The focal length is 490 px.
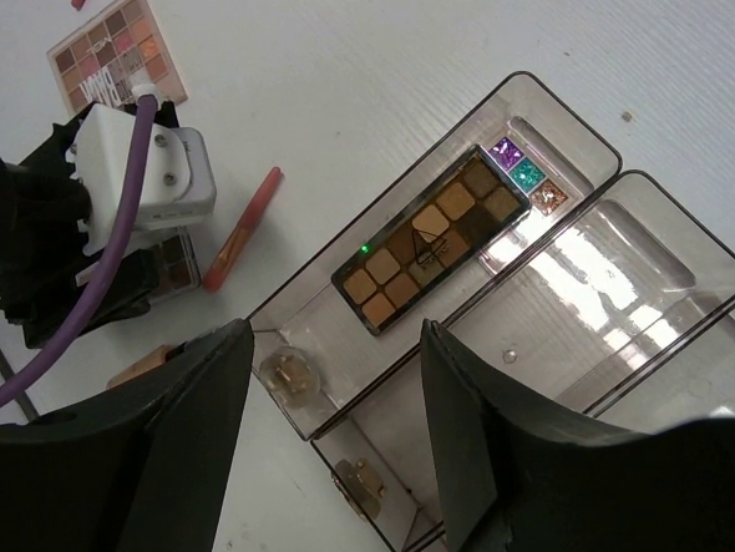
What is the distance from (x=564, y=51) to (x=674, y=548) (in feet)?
1.11

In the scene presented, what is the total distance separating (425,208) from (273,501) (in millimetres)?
232

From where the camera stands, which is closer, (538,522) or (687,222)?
(538,522)

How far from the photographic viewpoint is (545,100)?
0.27 meters

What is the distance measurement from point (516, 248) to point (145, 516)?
0.896 ft

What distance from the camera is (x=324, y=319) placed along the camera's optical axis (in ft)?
1.13

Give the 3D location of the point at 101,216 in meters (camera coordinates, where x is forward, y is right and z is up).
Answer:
(0.231, -0.128, 0.029)

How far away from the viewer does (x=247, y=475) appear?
35.3 centimetres

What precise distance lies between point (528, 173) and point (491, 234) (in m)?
0.05

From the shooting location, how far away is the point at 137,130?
0.20 m

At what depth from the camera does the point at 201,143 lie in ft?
0.78

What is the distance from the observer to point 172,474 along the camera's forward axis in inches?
3.40

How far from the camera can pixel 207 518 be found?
0.350 ft

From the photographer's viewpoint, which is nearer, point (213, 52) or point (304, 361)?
point (304, 361)

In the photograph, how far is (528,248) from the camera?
1.002ft

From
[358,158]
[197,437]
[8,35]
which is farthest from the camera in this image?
[8,35]

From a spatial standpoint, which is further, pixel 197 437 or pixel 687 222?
pixel 687 222

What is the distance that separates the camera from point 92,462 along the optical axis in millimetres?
60

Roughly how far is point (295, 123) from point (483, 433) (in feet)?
1.05

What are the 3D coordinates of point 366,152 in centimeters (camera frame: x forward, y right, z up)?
(34.4, -0.1, 8.7)

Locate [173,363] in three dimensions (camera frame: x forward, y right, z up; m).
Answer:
(0.106, -0.043, -0.019)

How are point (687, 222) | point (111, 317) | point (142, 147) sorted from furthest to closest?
1. point (111, 317)
2. point (687, 222)
3. point (142, 147)

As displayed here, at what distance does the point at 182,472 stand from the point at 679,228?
0.26 meters
